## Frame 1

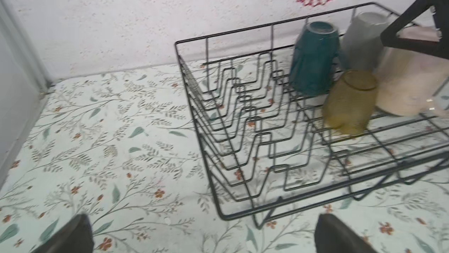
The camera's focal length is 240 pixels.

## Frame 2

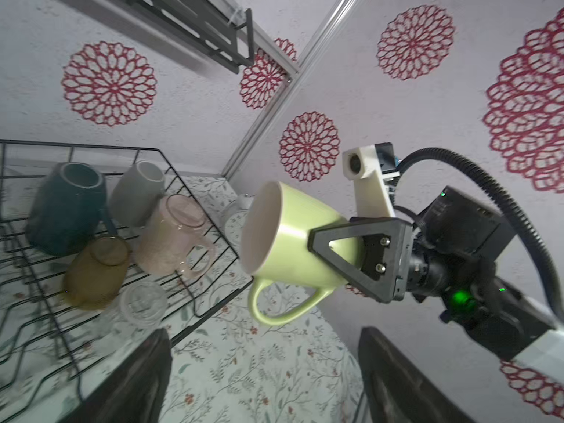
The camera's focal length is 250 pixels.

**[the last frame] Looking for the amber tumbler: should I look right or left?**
Left.

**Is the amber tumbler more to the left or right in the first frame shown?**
Right.

